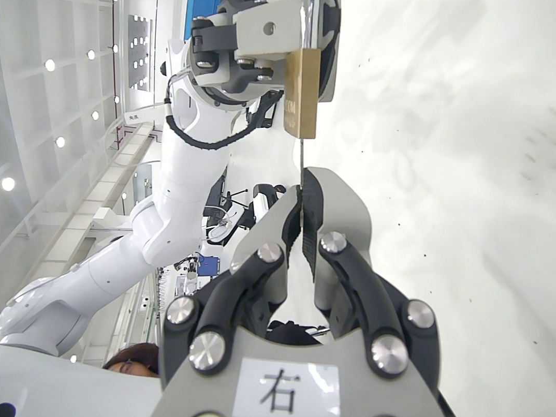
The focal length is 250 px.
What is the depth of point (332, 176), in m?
0.116
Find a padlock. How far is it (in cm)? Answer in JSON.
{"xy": [300, 96], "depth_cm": 9.7}
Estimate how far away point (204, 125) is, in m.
0.277
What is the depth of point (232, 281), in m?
0.076
